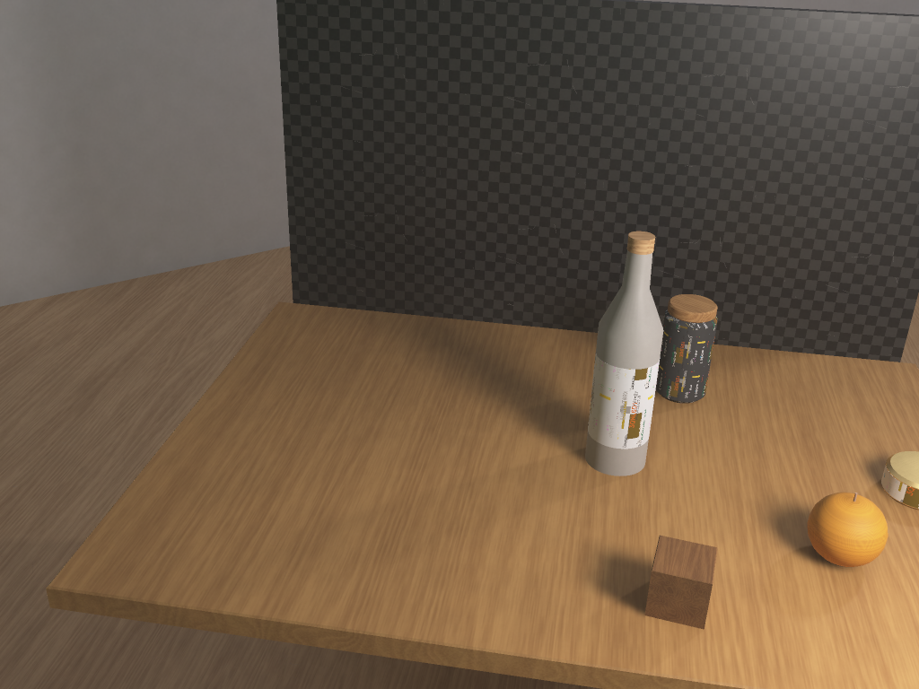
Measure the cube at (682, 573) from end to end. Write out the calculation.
True size ≈ 8.1 cm
Edge pixels: (673, 622), (689, 542)
Size in the image = √((689 - 673)² + (622 - 542)²) = 82 px
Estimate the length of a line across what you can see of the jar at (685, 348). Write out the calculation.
True size ≈ 15.2 cm
Edge pixels: (677, 402), (694, 294)
Size in the image = √((694 - 677)² + (402 - 294)²) = 109 px
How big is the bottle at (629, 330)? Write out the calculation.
True size ≈ 30.7 cm
Edge pixels: (611, 475), (643, 231)
Size in the image = √((643 - 611)² + (475 - 231)²) = 246 px
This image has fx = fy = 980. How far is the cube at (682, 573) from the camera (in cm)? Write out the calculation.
Depth = focal length · true size / size in the image = 980 · 8.1 / 82 = 96.8 cm
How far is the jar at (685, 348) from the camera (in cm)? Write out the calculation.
Depth = focal length · true size / size in the image = 980 · 15.2 / 109 = 136.7 cm
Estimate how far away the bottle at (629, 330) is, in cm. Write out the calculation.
Depth = focal length · true size / size in the image = 980 · 30.7 / 246 = 122.3 cm
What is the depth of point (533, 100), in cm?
151.6
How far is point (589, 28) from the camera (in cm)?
145.5
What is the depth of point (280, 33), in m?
1.535
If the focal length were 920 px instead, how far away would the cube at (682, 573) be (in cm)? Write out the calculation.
Depth = focal length · true size / size in the image = 920 · 8.1 / 82 = 90.9 cm
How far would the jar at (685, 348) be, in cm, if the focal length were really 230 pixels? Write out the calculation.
Depth = focal length · true size / size in the image = 230 · 15.2 / 109 = 32.1 cm
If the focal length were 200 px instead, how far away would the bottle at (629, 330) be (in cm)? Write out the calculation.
Depth = focal length · true size / size in the image = 200 · 30.7 / 246 = 25.0 cm
